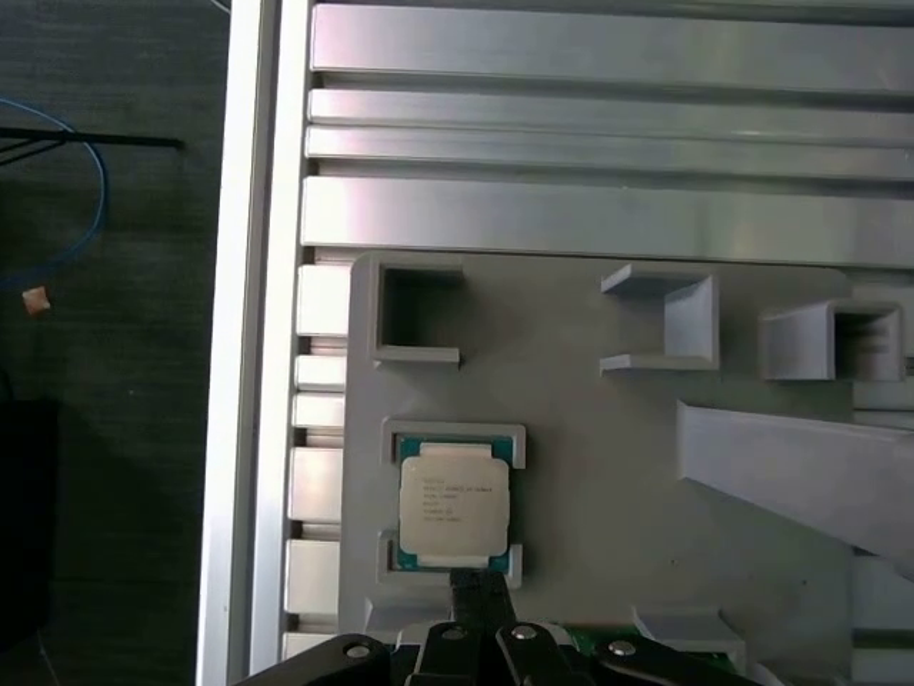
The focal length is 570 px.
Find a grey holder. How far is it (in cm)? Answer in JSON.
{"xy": [804, 339], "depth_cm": 21.4}
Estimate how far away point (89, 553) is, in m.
1.065
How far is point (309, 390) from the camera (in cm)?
24.9
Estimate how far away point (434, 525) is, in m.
0.222
